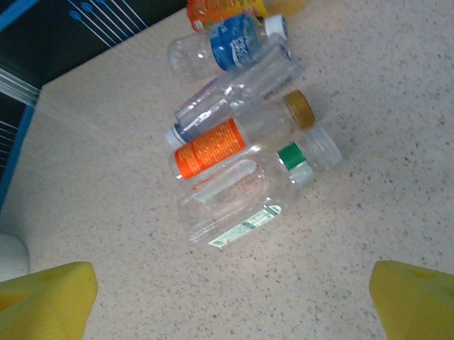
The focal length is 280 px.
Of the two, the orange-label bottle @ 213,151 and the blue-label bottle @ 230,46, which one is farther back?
the blue-label bottle
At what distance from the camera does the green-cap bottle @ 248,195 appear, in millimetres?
262 millimetres
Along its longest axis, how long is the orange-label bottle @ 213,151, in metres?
0.076 metres
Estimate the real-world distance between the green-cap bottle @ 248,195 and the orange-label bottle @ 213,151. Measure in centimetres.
5.9 centimetres
